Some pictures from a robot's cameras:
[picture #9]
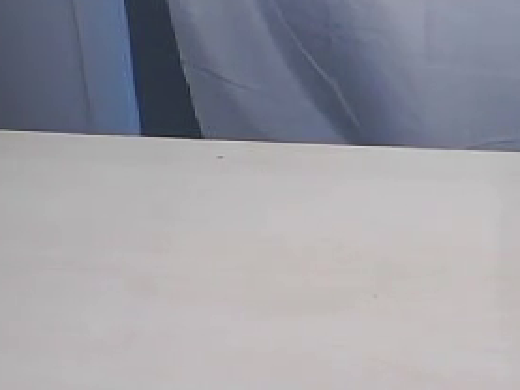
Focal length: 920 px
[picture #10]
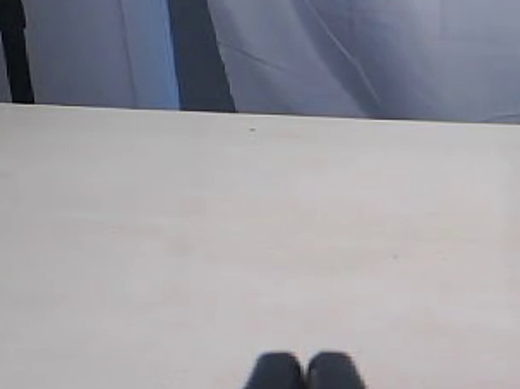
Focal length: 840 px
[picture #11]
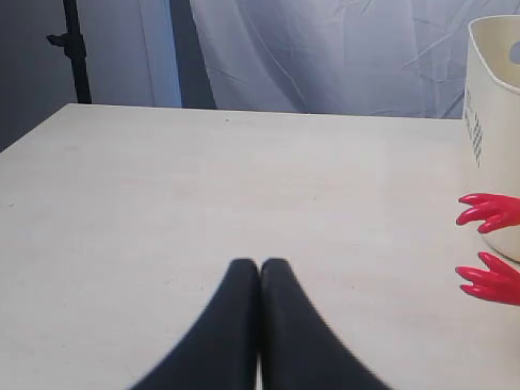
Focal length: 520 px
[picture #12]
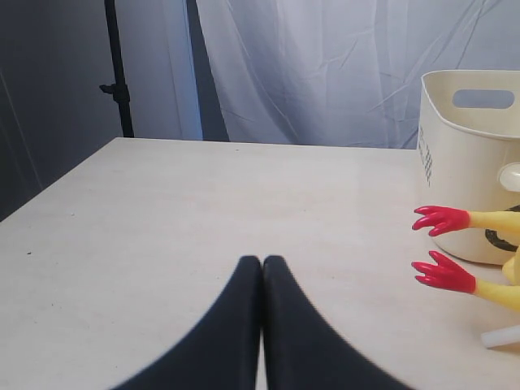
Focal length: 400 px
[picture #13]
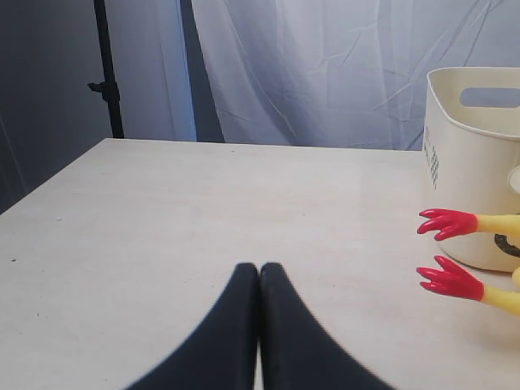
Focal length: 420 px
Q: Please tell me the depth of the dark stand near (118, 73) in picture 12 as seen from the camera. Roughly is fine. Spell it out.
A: eight hundred twelve millimetres
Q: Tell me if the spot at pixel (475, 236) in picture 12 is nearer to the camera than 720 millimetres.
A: yes
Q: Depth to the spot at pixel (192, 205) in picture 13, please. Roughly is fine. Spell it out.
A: five hundred forty-three millimetres
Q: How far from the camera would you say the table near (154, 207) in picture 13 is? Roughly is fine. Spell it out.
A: five hundred forty-two millimetres
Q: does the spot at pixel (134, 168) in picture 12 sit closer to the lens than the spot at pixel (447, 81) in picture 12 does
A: no
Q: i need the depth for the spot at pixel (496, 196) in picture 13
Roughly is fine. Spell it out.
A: three hundred sixty-six millimetres
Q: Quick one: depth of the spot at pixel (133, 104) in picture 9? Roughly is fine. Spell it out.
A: one thousand ninety-nine millimetres
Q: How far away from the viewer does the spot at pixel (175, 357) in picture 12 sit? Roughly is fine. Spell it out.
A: sixty-seven millimetres
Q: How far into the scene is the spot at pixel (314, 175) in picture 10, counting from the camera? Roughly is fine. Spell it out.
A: six hundred thirteen millimetres
